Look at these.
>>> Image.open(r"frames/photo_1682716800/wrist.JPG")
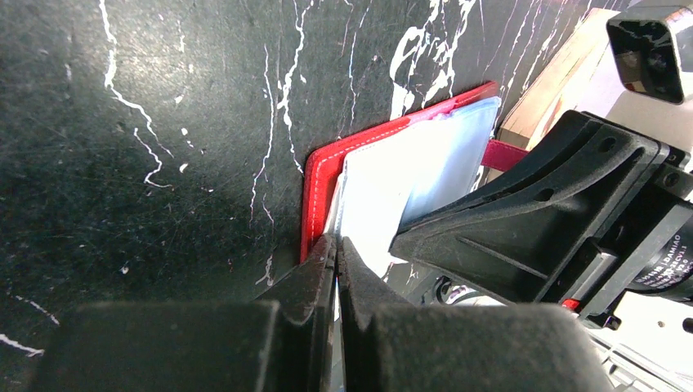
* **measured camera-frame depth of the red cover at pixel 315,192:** 5.0 inches.
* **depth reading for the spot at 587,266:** 6.3 inches.
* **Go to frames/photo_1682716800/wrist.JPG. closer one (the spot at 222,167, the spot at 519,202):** The spot at 222,167.
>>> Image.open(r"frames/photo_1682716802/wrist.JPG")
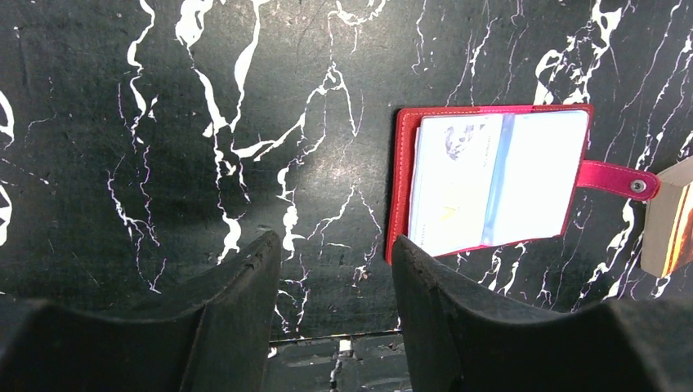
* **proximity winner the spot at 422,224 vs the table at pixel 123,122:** The table at pixel 123,122.
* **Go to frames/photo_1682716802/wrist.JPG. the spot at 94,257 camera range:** 7.1 inches.
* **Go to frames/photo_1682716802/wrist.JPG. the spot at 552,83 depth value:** 9.3 inches.
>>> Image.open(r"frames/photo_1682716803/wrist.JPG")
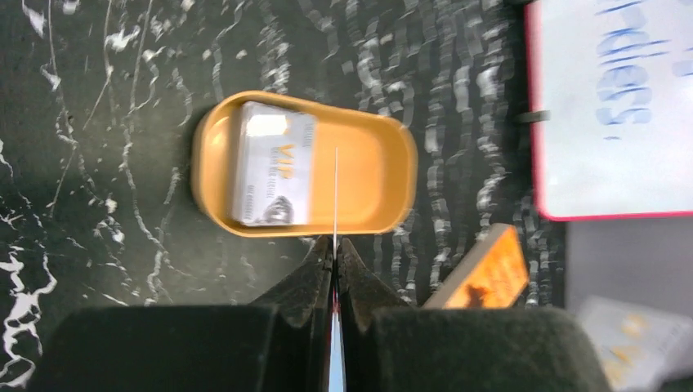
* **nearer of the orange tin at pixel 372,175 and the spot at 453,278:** The orange tin at pixel 372,175.
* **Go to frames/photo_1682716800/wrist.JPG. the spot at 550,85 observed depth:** 11.3 inches.
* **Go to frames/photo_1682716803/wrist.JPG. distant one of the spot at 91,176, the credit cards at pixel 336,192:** The credit cards at pixel 336,192.
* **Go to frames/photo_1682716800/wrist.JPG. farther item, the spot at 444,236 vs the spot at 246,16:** The spot at 444,236.
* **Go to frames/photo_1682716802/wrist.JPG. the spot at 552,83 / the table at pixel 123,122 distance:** 10.2 inches.
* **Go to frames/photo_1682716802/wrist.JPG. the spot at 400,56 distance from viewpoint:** 7.7 inches.
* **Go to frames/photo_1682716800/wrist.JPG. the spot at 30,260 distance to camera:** 2.7 inches.
